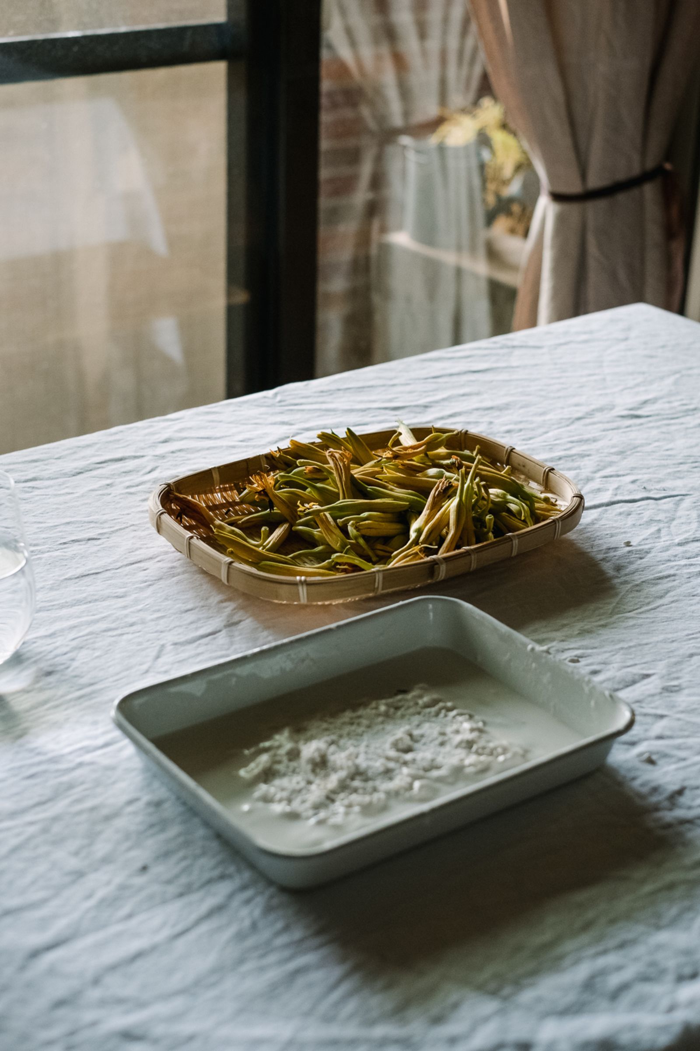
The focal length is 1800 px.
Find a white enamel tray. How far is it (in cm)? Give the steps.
Position in the image: (369, 650)
Edge pixels: (138, 743), (624, 705)
Size in pixels = √((624 − 138)² + (743 − 705)²) = 487 px
Real size ≈ 28.2 cm
Depth = focal length × real size ÷ size in pixels = 1800 × 28.2 ÷ 487 = 104.2 cm
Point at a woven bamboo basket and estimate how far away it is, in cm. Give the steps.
Position in the image: (359, 581)
Edge pixels: (161, 534), (579, 515)
Size in pixels = √((579 − 161)² + (534 − 515)²) = 418 px
Real size ≈ 28.5 cm
Depth = focal length × real size ÷ size in pixels = 1800 × 28.5 ÷ 418 = 122.7 cm
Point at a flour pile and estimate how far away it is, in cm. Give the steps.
Position in the image: (370, 758)
Edge pixels: (245, 779), (519, 749)
Size in pixels = √((519 − 245)² + (779 − 749)²) = 276 px
Real size ≈ 15.5 cm
Depth = focal length × real size ÷ size in pixels = 1800 × 15.5 ÷ 276 = 101.1 cm
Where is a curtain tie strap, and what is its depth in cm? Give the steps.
Position in the image: (612, 186)
Edge pixels: (552, 200), (671, 169)
Size in pixels = √((671 − 552)² + (200 − 169)²) = 123 px
Real size ≈ 16.5 cm
Depth = focal length × real size ÷ size in pixels = 1800 × 16.5 ÷ 123 = 241.5 cm
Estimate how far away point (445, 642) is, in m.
1.12
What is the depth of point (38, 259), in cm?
222.8
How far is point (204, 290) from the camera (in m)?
2.40
